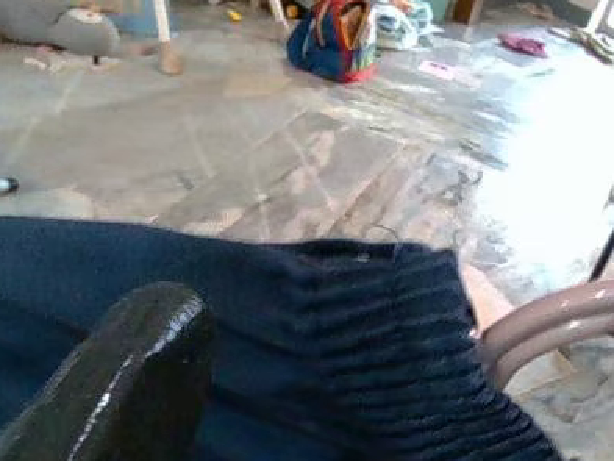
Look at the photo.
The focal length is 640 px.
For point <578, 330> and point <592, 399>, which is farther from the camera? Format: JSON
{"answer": "point <592, 399>"}
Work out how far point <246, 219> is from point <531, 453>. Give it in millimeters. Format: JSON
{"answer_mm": 1234}
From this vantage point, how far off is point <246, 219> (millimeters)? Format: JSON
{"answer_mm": 1343}
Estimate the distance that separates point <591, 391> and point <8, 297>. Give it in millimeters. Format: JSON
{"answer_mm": 1148}
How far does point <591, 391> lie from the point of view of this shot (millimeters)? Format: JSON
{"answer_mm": 1103}
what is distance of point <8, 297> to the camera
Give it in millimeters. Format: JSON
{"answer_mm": 160}
